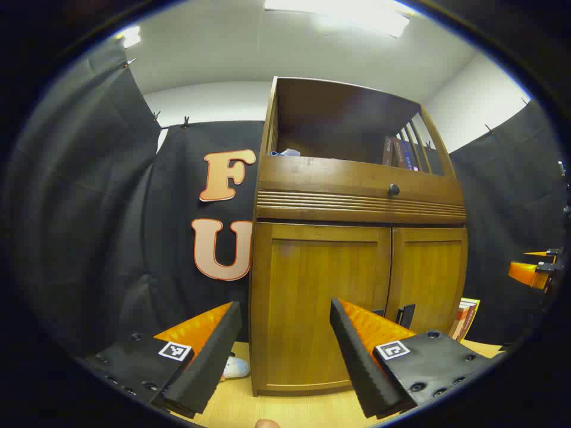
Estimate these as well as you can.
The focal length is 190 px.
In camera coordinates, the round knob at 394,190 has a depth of 361 mm.
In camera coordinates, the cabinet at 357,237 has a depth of 354 mm.
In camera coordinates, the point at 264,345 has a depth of 298 mm.
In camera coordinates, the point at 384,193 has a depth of 371 mm.
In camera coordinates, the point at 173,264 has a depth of 828 mm.
